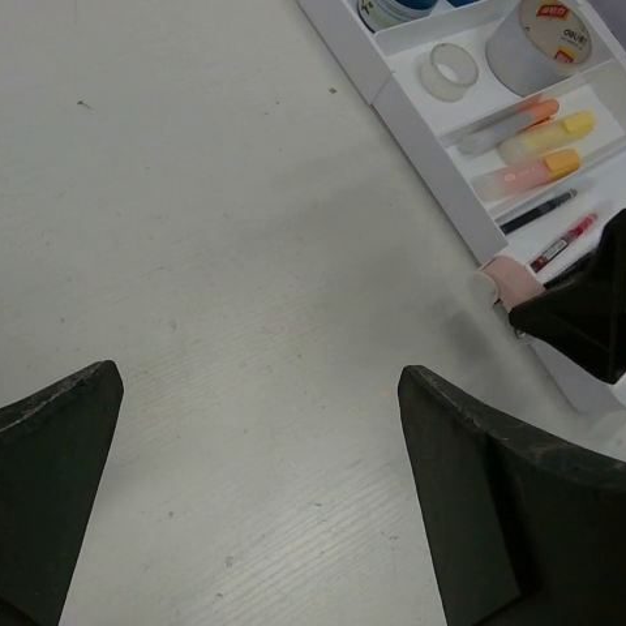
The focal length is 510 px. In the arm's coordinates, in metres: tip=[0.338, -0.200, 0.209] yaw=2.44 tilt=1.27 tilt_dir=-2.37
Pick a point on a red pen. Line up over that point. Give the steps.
Red pen: pixel (588, 221)
Where the gripper would land: (180, 448)
Offset right in the image ≈ 0.348 m
Offset up in the image ≈ 0.211 m
Image right, in the arm's axes = (cos(yaw), sin(yaw)) = (cos(2.44), sin(2.44)) = (-0.764, 0.645)
Image up, in the arm's axes = (-sin(yaw), cos(yaw)) = (-0.645, -0.764)
Move = offset right × image right + offset up × image up = 0.348 × (-0.764, 0.645) + 0.211 × (-0.645, -0.764) = (-0.402, 0.063) m
Target = tip + move = (0.338, -0.200) + (-0.402, 0.063) = (-0.064, -0.137) m
Distance to move = √((-0.402)² + 0.063²) = 0.407 m
Lined up before the move (within 0.02 m)? 0.407 ≥ 0.02, so no
